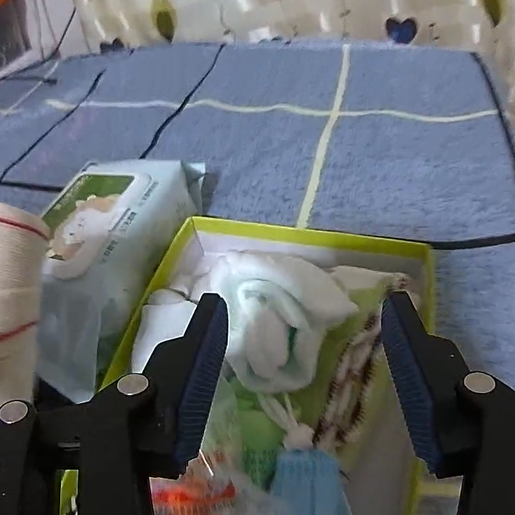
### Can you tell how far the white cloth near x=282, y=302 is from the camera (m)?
About 0.174 m.

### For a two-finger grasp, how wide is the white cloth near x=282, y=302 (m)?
About 0.057 m.

